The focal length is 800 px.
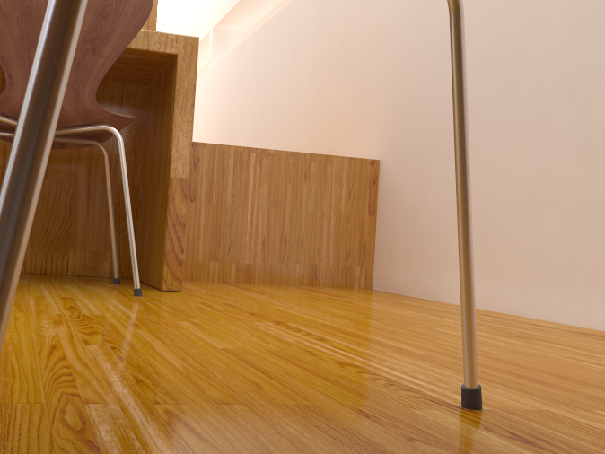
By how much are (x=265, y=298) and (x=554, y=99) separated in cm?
78

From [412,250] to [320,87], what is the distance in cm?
103

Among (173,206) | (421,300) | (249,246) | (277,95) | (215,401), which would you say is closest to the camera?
(215,401)

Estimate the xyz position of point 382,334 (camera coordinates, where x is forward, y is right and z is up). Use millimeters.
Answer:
(1243, 123, -165)

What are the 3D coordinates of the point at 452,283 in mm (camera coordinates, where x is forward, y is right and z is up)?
(2111, 390, -148)

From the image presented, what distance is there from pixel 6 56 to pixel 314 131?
170 centimetres

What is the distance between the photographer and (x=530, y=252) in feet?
5.94

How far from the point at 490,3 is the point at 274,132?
5.71 feet

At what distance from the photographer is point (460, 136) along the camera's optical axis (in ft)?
2.17

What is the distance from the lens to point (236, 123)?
14.1ft

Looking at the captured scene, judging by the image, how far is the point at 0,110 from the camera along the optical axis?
1611 mm

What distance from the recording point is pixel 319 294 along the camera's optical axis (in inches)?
83.2

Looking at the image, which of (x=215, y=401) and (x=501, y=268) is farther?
(x=501, y=268)

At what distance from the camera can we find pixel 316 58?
3.19 metres

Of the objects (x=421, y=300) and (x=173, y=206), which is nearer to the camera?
(x=173, y=206)

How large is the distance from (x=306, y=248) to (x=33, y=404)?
1920 mm

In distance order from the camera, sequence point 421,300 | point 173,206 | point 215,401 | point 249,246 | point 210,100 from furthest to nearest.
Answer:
point 210,100 > point 249,246 > point 421,300 > point 173,206 > point 215,401

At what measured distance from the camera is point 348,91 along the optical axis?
2.85 meters

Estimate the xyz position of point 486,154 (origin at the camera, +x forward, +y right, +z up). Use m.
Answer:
(2.00, 0.45, 0.18)

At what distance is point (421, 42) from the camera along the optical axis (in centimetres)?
236

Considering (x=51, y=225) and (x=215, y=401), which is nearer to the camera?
(x=215, y=401)

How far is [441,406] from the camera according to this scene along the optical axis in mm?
691

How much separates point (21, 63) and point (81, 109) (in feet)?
0.49
